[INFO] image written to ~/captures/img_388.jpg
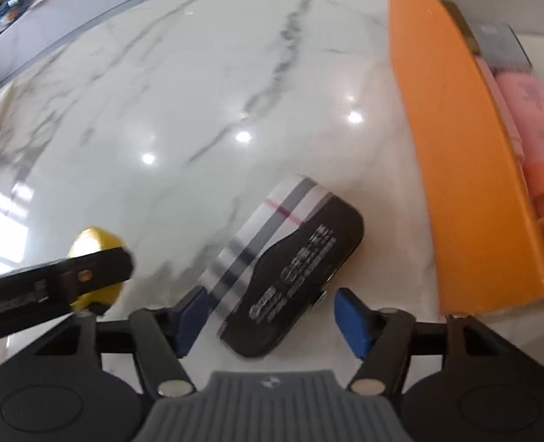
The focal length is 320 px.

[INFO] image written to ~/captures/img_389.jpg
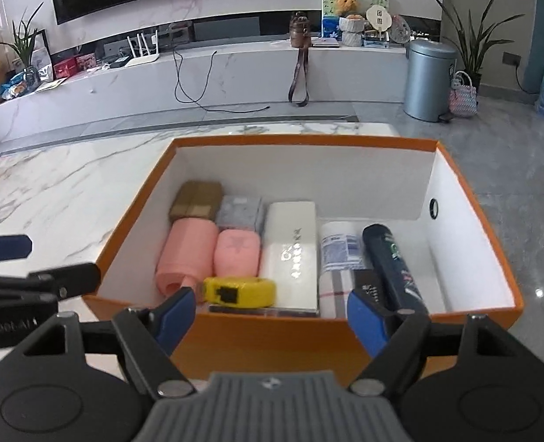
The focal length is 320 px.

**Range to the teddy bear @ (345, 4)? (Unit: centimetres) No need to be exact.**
about 147 centimetres

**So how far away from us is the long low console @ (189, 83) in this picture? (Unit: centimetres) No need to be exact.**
about 165 centimetres

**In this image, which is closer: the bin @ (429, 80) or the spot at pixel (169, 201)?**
the spot at pixel (169, 201)

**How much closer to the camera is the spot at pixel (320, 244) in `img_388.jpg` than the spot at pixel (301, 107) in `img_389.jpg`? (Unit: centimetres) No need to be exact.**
149 centimetres

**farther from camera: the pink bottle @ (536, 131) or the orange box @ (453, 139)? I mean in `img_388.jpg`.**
the pink bottle

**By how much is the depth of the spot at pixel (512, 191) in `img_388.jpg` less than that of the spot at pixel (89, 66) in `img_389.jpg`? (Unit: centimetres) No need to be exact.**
171 centimetres

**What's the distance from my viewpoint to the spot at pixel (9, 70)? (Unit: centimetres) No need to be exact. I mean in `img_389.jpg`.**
about 170 centimetres

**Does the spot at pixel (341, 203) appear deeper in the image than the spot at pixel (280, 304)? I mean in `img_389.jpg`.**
yes

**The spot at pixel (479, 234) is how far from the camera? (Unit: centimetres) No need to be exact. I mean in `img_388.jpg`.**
about 10 centimetres

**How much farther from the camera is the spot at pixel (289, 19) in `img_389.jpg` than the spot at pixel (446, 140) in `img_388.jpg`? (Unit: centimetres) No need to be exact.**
153 centimetres

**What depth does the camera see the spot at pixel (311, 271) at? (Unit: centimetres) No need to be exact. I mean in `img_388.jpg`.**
about 17 centimetres

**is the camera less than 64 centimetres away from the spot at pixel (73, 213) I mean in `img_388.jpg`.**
yes

